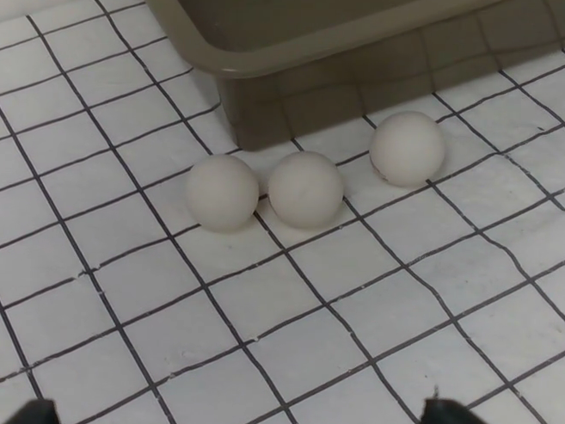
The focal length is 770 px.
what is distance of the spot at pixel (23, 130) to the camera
The camera is 47.9 cm from the spot at pixel (23, 130).

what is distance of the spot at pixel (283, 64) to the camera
The camera is 38.3 cm from the spot at pixel (283, 64).

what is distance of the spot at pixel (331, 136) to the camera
The camera is 48.3 cm from the spot at pixel (331, 136).

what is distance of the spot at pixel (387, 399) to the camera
The camera is 36.9 cm from the spot at pixel (387, 399).

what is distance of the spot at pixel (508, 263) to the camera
The camera is 42.5 cm from the spot at pixel (508, 263).

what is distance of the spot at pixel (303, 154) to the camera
The camera is 42.0 cm from the spot at pixel (303, 154).

